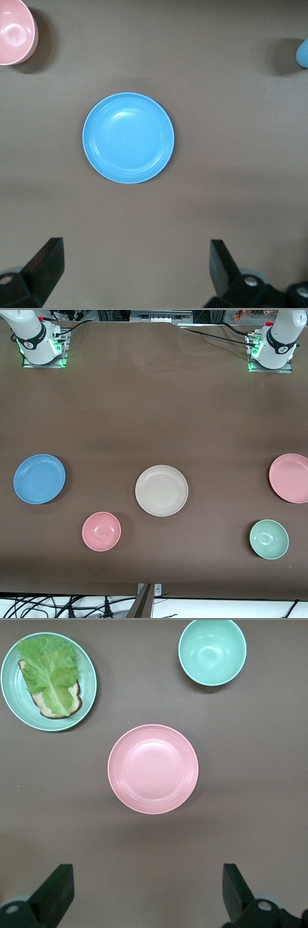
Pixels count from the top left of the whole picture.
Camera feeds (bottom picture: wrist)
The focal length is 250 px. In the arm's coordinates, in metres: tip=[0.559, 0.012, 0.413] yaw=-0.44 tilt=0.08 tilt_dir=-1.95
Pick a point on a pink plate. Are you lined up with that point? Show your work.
Pink plate: pixel (153, 769)
Where the gripper would land: (159, 771)
Error right in the image ≈ -0.013 m
Error up in the image ≈ 0.005 m
Image right, in the arm's axes = (cos(yaw), sin(yaw)) = (cos(-0.44), sin(-0.44)) = (0.905, -0.426)
Image up, in the arm's axes = (-sin(yaw), cos(yaw)) = (0.426, 0.905)
Move = error right × image right + error up × image up = -0.013 × (0.905, -0.426) + 0.005 × (0.426, 0.905) = (-0.010, 0.010) m
Target = tip + move = (0.559, 0.012) + (-0.010, 0.010) = (0.549, 0.022) m
Length of the move = √((-0.010)² + 0.010²) = 0.014 m
Lined up (within 0.02 m)? 0.014 < 0.02, so yes
